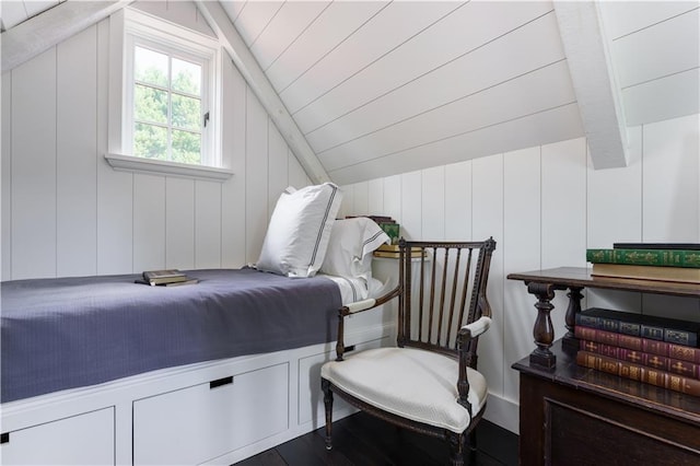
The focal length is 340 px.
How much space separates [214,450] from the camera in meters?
1.31

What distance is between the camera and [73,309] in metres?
1.05

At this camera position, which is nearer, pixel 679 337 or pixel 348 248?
pixel 679 337

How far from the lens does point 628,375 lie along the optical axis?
92cm

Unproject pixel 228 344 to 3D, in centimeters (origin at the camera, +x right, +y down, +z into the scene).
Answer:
(-48, 44, 132)

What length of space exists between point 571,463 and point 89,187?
233 centimetres

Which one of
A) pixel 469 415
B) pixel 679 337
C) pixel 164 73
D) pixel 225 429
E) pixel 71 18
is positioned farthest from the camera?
pixel 164 73

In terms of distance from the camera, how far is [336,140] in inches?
87.6

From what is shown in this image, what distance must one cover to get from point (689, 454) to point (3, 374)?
5.63 ft

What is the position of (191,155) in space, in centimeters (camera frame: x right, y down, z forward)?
(-103, -50, 219)

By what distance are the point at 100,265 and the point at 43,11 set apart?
1.23 meters

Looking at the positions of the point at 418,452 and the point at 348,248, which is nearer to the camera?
the point at 418,452

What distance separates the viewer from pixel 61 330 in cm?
100

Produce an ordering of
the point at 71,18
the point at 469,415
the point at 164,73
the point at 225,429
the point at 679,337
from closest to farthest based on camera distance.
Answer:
the point at 679,337, the point at 469,415, the point at 225,429, the point at 71,18, the point at 164,73

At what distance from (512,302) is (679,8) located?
1.15 metres

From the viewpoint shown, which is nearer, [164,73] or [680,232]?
[680,232]

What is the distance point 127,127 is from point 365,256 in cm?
157

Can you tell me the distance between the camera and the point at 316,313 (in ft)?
5.13

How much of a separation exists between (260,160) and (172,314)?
4.67ft

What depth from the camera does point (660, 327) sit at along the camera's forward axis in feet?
2.95

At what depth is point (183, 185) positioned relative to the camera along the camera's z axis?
2.06 m

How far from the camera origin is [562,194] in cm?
141

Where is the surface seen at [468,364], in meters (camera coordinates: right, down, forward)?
(0.49, 0.55, 1.39)
